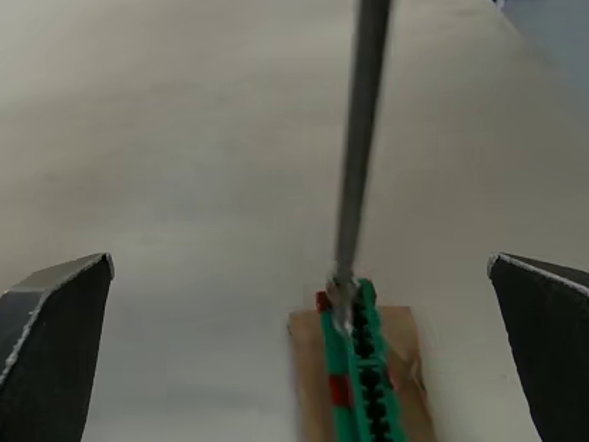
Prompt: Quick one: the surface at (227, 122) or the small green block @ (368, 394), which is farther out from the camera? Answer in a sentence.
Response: Of the small green block @ (368, 394) and the surface at (227, 122), the more remote from the camera is the surface at (227, 122).

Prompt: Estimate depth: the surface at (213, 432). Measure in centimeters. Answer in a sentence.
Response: In this image, the depth of the surface at (213, 432) is roughly 12 cm.

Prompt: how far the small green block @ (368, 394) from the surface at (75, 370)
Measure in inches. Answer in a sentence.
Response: A straight line from the small green block @ (368, 394) to the surface at (75, 370) would be 2 in long.

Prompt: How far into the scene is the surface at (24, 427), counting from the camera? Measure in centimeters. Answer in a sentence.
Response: The surface at (24, 427) lies at roughly 6 cm from the camera.

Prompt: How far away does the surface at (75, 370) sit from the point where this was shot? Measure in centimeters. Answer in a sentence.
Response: The surface at (75, 370) lies at roughly 8 cm from the camera.

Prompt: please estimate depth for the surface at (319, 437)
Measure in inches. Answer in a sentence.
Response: Measured from the camera, the surface at (319, 437) is 4 in away.

